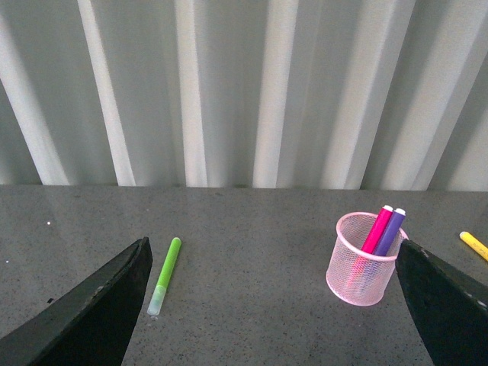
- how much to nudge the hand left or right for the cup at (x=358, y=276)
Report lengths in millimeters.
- 137 mm to the right
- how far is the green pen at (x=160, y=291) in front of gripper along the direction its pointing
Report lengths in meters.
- 0.205 m
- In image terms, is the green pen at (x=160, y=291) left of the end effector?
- yes
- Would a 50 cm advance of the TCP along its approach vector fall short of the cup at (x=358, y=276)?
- no
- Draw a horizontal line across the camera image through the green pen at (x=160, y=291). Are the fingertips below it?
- no
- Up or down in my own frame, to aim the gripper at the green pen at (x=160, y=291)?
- down
